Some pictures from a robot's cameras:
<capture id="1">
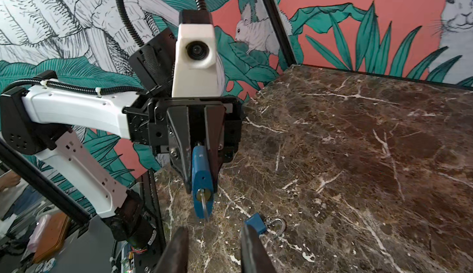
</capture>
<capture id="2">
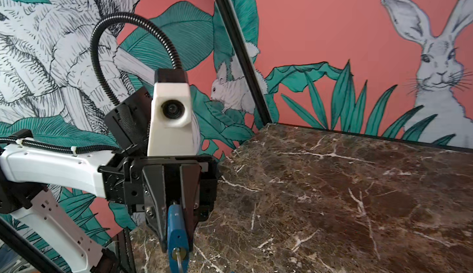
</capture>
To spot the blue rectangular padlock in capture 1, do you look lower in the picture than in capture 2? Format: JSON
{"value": "no"}

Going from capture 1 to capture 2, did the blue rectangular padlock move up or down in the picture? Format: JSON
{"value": "down"}

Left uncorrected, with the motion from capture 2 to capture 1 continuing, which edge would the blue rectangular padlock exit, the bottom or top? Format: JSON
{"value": "top"}

